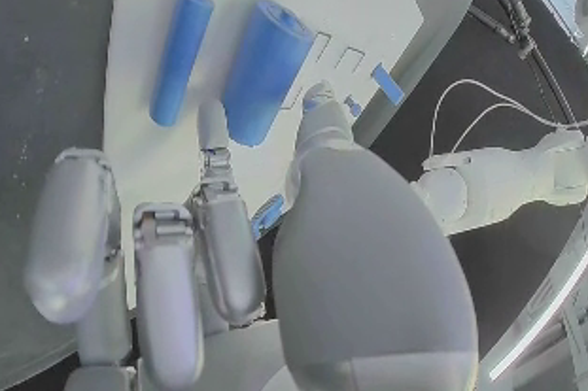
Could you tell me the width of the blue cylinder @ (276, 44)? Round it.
0.03 m
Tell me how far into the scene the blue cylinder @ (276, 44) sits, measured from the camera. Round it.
0.11 m
